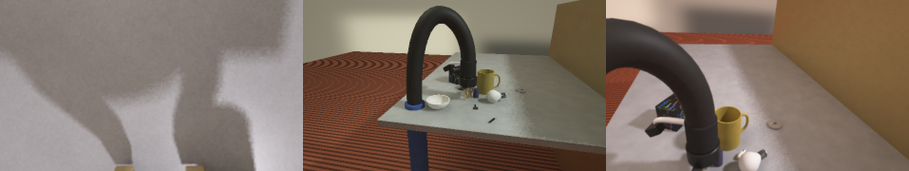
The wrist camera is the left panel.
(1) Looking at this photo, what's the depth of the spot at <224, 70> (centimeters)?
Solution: 13.5 cm
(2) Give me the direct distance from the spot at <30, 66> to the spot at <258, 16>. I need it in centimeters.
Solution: 9.5 cm
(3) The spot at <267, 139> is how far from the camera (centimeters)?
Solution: 15.1 cm
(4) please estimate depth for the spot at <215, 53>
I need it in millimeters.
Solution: 132 mm
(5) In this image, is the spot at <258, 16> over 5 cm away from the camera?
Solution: Yes
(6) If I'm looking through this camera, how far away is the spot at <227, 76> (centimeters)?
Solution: 13.6 cm
